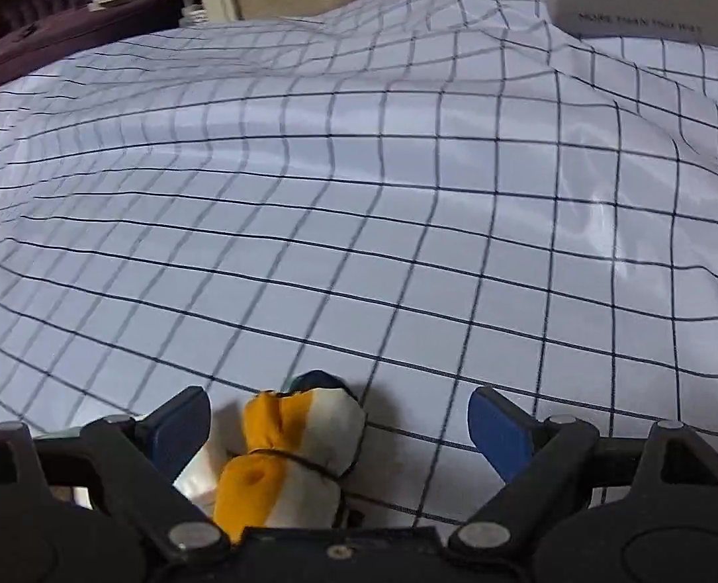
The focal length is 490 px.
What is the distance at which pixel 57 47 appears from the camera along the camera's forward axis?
1.103 m

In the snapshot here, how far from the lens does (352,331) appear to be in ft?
0.840

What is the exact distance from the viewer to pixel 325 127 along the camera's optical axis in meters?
0.342

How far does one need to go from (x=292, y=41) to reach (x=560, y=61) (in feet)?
1.068

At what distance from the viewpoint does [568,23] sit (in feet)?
1.144

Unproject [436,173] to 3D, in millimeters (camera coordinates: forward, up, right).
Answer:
(319, 78, 52)

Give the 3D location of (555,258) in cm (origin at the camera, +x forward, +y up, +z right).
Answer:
(28.0, 1.9, 11.8)

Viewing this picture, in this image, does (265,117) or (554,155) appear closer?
(554,155)

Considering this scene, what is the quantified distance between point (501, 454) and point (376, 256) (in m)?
0.190

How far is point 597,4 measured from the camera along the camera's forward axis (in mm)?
325

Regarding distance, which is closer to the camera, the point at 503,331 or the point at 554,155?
the point at 503,331

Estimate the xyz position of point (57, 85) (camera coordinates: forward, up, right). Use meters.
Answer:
(0.556, 0.287, -0.423)

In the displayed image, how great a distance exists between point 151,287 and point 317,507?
20.2 centimetres

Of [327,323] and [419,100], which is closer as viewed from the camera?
[327,323]

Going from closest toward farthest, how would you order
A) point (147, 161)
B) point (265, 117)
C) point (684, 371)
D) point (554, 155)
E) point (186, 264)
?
point (684, 371) < point (554, 155) < point (186, 264) < point (265, 117) < point (147, 161)

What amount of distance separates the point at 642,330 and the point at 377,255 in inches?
6.33

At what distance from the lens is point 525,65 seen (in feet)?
1.038

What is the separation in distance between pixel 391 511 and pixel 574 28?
0.393 metres

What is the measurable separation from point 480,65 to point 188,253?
0.252m

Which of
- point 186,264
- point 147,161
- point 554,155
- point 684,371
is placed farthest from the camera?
point 147,161

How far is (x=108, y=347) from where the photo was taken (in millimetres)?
275

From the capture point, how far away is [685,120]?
31.2 centimetres

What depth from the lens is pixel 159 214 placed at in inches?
13.98
